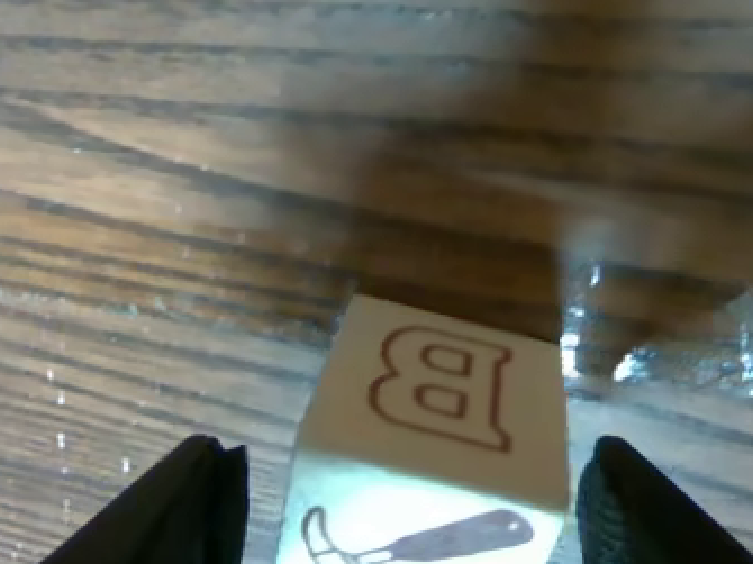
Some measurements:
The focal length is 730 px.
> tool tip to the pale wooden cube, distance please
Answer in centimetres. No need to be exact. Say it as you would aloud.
Two centimetres
